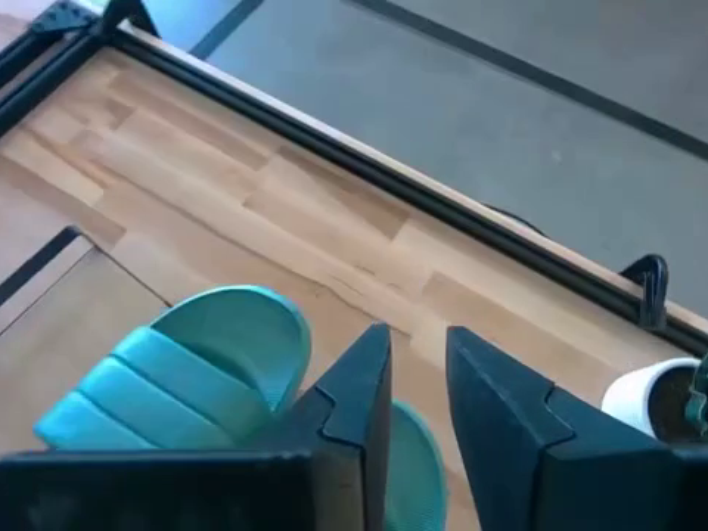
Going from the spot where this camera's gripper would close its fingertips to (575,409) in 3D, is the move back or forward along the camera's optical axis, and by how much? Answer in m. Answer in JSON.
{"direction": "back", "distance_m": 0.042}

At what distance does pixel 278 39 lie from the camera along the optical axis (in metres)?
1.910

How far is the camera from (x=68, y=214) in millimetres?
550

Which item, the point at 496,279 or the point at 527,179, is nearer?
the point at 496,279

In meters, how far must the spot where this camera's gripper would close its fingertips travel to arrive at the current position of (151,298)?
0.284

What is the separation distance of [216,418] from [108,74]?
1.789 feet

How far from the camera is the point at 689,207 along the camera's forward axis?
155.5cm

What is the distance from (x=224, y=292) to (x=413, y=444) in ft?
0.496

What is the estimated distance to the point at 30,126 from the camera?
1.968ft

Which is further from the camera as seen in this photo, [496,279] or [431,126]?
[431,126]

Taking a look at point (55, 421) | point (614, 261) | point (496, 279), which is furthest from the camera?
point (614, 261)

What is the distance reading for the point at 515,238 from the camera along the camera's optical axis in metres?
0.504

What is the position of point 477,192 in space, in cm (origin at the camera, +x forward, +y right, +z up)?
(159.8, 41.6, 24.6)

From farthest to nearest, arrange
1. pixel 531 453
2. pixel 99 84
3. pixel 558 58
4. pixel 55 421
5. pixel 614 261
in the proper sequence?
pixel 558 58 > pixel 614 261 > pixel 99 84 > pixel 55 421 > pixel 531 453

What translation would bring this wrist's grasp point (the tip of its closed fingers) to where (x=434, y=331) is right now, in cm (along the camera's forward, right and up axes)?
(37.3, 6.4, -4.7)

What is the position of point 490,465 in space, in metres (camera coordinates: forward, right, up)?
(0.076, 0.022, -0.032)

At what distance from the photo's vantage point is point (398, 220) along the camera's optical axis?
53.1 cm

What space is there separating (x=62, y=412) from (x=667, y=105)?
2.111 m

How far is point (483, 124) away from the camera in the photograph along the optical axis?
171.4 cm

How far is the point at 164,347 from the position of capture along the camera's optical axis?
0.278m

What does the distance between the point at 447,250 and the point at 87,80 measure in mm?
499

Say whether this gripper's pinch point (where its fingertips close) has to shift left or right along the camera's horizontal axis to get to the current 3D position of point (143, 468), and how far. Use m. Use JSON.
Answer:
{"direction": "left", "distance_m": 0.033}

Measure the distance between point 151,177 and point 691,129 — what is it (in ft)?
6.243

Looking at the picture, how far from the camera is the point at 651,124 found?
1.700 metres

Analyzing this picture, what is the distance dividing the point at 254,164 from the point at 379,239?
6.84 inches

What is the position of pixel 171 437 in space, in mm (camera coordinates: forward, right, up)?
(253, -93, -88)

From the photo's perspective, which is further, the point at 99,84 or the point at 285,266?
the point at 99,84
